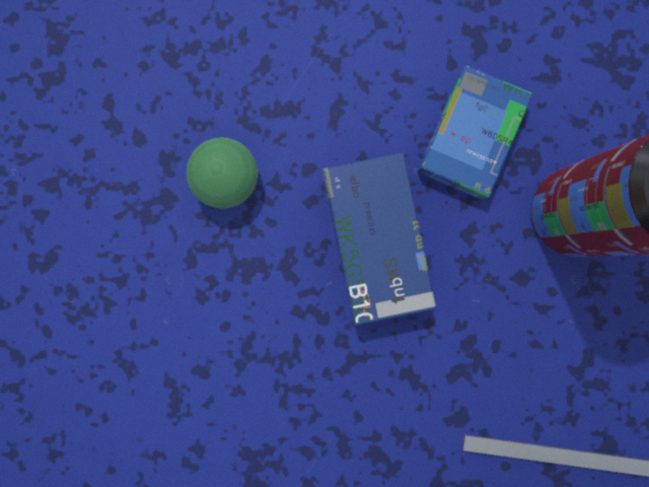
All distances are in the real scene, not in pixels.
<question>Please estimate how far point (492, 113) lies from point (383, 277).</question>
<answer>11 centimetres</answer>
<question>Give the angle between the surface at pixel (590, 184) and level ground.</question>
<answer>90 deg</answer>
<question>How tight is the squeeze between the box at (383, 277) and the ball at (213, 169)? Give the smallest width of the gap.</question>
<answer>4 centimetres</answer>
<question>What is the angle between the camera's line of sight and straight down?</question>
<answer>2 deg</answer>
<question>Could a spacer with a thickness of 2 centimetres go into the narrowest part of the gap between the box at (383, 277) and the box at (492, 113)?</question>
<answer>No</answer>
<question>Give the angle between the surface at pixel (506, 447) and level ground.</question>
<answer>1 deg</answer>
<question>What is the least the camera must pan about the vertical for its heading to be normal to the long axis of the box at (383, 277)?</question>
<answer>78 deg</answer>
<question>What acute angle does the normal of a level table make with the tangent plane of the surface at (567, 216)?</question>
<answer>0 deg</answer>
